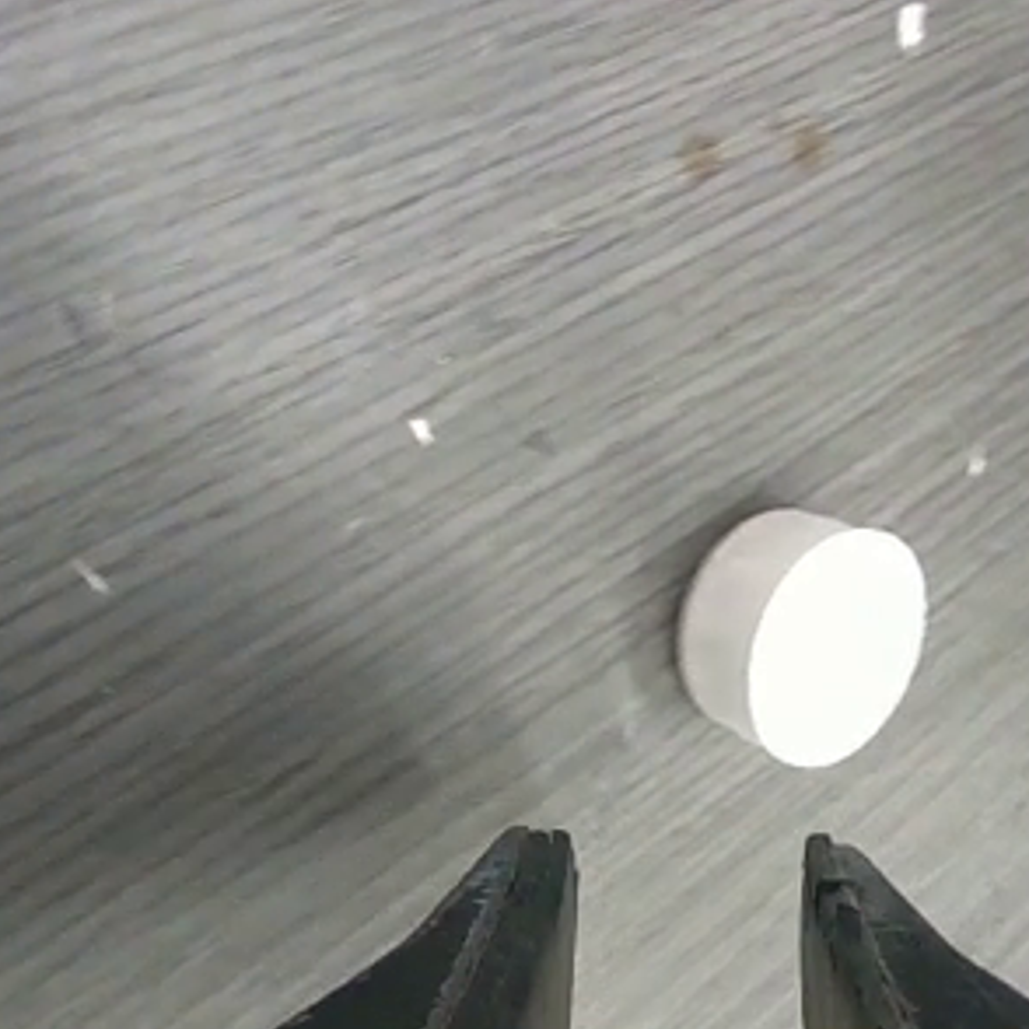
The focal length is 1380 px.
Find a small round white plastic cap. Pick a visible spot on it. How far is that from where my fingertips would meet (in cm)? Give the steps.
Where the fingertips would meet: at (683, 866), depth ≈ 14.9 cm
Small round white plastic cap: at (806, 603), depth ≈ 16.3 cm
Forward = object depth - fingertip depth = 16.3 - 14.9 = 1.4 cm
Right of the fingertips ≈ 1.4 cm
Down from the fingertips ≈ -2.9 cm
Straight-line distance = sqrt(forward^2 + right^2 + down^2) = sqrt(1.4^2 + 1.4^2 + (-2.9)^2) = 3.5 cm
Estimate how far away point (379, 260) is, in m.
0.128
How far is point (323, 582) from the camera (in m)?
0.135
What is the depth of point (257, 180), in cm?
11.8
